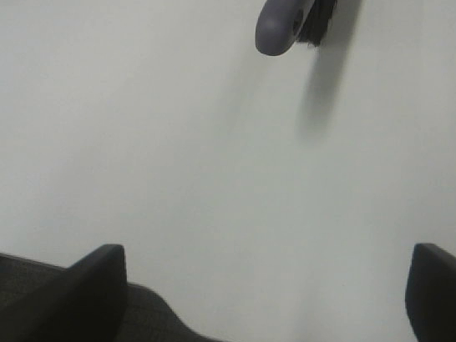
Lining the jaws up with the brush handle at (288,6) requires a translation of 1.9cm to the right and 7.1cm up.
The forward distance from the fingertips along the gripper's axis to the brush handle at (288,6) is 20.8cm.
